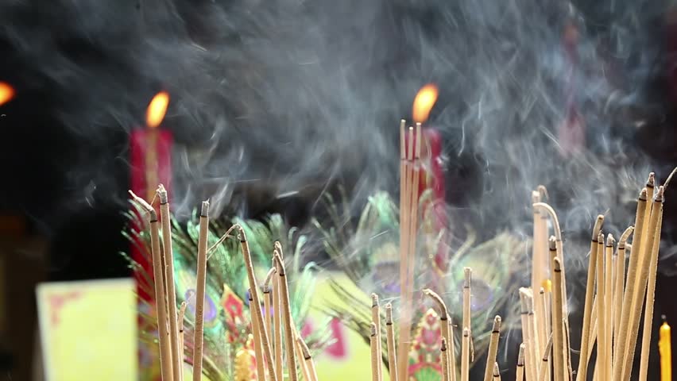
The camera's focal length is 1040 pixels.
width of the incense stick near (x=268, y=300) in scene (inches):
0.2
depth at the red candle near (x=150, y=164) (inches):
31.7
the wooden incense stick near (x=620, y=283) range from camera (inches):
21.3
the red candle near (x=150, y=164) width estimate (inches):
1.2
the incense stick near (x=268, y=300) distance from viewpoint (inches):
21.8
